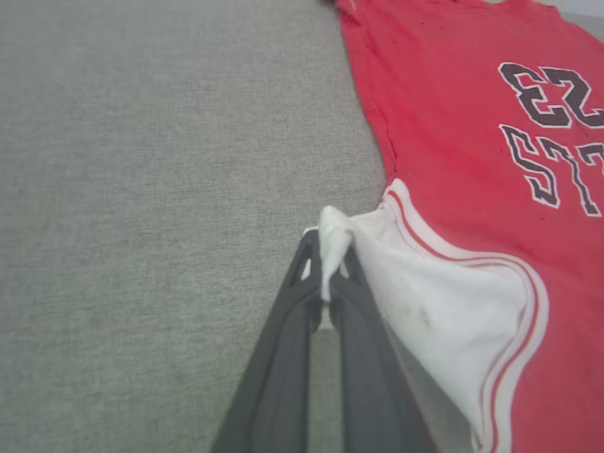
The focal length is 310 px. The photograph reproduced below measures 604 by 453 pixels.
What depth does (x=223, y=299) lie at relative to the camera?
151mm

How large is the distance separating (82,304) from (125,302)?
19 mm

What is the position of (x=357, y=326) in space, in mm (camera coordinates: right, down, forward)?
(12, 22, 68)

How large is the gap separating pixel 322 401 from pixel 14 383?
12.9 centimetres

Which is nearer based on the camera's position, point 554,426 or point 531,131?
point 554,426

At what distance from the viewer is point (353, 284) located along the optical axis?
0.251 feet

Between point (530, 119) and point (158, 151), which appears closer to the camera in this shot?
point (158, 151)

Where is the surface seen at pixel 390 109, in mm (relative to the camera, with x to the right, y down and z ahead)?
(63, -85, 213)

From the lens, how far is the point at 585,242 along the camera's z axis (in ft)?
0.559

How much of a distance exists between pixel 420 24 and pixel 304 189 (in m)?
0.234

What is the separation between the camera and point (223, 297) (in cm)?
15.1

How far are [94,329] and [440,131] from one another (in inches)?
8.99

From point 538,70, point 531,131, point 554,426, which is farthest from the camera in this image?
point 538,70

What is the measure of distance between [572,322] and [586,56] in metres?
0.314

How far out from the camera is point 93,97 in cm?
20.9

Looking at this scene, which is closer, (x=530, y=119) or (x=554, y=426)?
(x=554, y=426)

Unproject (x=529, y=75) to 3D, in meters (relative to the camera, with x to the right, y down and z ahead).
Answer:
(0.206, -0.137, 0.249)

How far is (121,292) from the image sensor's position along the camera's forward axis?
0.151 meters

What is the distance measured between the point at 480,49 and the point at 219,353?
1.084ft

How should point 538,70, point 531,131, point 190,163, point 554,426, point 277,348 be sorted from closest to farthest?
point 277,348 → point 554,426 → point 190,163 → point 531,131 → point 538,70

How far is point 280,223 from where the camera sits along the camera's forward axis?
168mm

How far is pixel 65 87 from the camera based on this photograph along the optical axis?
21.3 cm

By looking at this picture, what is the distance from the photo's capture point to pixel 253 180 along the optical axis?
0.180m
